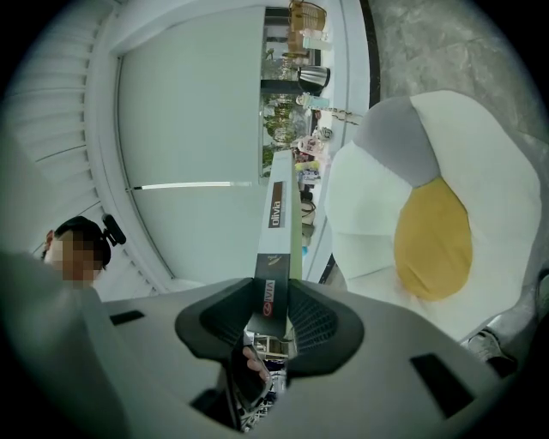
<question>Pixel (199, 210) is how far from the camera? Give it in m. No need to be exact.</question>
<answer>The camera is 1.25 m from pixel (199, 210).</answer>
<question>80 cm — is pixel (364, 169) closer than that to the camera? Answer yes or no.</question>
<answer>yes</answer>
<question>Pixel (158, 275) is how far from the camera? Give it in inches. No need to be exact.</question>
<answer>I'd say 65 in.</answer>
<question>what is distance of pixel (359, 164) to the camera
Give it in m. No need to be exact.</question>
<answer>I'd say 0.46 m.</answer>
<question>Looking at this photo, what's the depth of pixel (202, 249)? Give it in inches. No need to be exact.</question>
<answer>60 in, roughly.</answer>
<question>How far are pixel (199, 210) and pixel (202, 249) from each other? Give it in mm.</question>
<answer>About 591 mm apart.</answer>
